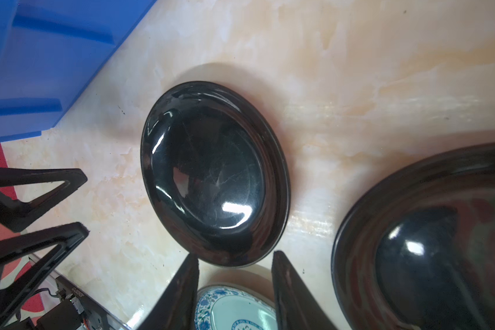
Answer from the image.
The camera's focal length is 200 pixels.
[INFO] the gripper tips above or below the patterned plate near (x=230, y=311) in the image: above
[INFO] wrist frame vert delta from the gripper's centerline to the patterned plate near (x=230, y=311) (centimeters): down: 14.3
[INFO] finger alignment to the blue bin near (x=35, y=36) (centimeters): left: 14.0, then up: 9.3
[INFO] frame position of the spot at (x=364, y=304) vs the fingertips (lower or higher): lower
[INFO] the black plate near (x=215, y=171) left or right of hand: left
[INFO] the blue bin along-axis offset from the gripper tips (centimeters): 9.9
